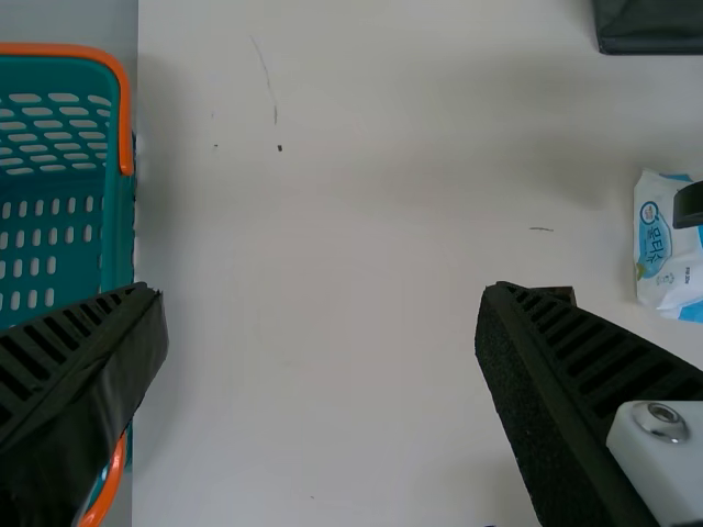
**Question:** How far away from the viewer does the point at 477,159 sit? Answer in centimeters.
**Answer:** 41.6 centimeters

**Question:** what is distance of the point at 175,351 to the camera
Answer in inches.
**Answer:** 13.7 inches

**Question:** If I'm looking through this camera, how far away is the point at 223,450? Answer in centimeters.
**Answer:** 33.3 centimeters

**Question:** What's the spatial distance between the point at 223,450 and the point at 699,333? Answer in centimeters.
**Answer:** 43.2 centimeters

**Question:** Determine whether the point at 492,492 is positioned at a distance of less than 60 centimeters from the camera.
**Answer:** yes

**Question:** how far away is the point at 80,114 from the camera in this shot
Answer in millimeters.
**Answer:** 413 millimeters

